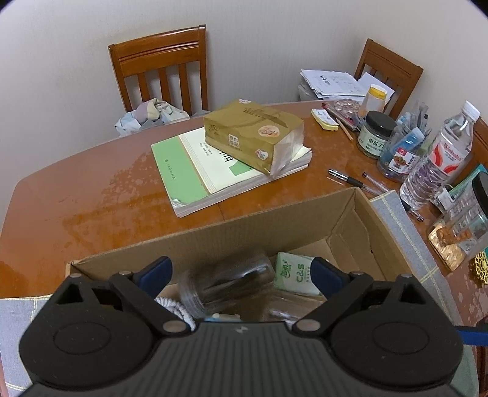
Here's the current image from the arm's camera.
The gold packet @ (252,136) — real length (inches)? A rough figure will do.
About 5 inches.

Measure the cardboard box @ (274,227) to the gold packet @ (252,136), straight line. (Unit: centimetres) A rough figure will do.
approx 14 centimetres

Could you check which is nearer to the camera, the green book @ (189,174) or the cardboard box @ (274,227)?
Closer: the cardboard box

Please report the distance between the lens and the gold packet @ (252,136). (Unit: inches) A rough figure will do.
Looks like 12 inches.

